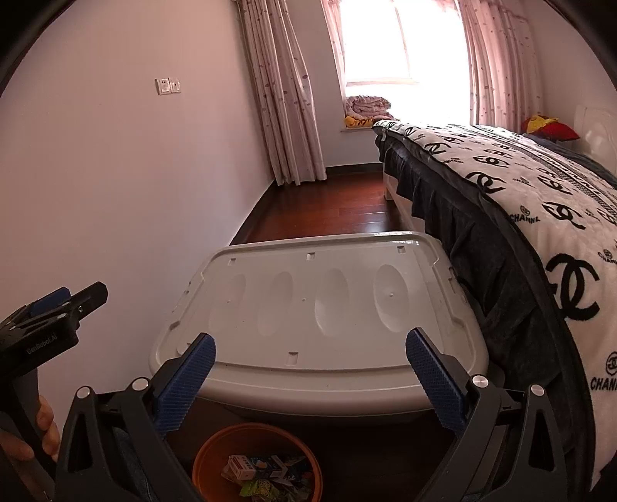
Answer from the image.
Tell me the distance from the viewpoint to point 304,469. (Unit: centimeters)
About 36.2 cm.
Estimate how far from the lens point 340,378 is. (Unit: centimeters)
About 33.0 cm.
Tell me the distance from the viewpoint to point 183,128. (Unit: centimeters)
About 82.1 cm.
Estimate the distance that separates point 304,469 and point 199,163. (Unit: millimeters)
About 1234 mm.
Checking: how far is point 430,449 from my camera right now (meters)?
About 0.428 m.
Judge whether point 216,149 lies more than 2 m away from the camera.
No.
